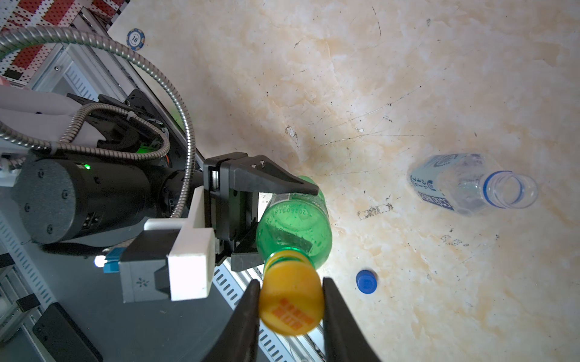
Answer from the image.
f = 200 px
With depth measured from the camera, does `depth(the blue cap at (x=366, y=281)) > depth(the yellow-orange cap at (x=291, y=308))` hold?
yes

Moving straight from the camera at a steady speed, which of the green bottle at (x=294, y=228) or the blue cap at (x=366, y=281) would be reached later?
the blue cap

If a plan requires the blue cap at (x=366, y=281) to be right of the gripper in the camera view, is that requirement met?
yes

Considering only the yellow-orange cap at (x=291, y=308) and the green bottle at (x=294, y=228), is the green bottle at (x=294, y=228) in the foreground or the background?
the background

